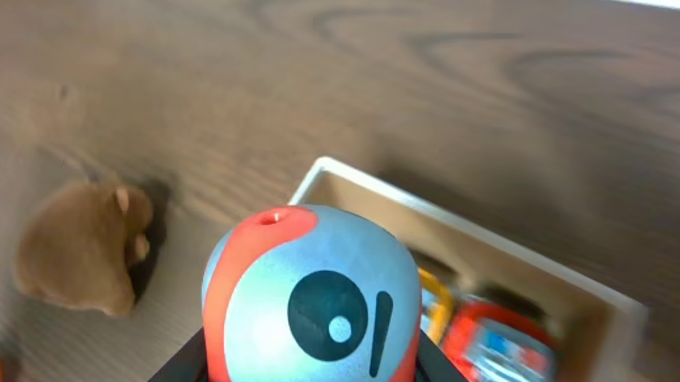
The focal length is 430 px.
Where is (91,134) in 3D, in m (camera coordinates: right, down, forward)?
(-0.266, -0.061, 0.435)

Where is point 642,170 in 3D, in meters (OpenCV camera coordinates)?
(0.237, -0.016, 0.350)

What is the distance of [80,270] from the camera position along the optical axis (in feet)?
0.988

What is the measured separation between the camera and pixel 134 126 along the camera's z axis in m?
0.432

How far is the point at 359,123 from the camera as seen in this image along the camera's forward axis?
0.398m

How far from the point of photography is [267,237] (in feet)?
0.236

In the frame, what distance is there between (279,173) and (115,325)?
0.631 ft

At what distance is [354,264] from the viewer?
0.069 metres

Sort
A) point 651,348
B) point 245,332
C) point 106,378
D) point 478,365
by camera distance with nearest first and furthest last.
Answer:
point 245,332
point 478,365
point 651,348
point 106,378

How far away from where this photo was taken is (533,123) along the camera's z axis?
0.377 meters

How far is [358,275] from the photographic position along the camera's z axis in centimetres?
6.8

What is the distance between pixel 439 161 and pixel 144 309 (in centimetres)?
28.3

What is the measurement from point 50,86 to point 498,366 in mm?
533

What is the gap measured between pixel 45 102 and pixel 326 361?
53.9 cm

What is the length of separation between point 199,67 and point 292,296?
44.1 cm

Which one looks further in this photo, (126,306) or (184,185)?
(184,185)

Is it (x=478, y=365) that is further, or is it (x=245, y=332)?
(x=478, y=365)

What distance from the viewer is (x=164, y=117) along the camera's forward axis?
0.432 meters

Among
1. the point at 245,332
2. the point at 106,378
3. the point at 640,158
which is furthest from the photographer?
the point at 640,158

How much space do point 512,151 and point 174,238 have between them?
30.4 centimetres

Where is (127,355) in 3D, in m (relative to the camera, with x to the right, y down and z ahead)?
(-0.175, 0.136, 0.336)

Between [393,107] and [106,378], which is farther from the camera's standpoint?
[393,107]

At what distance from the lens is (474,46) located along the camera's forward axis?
418 millimetres
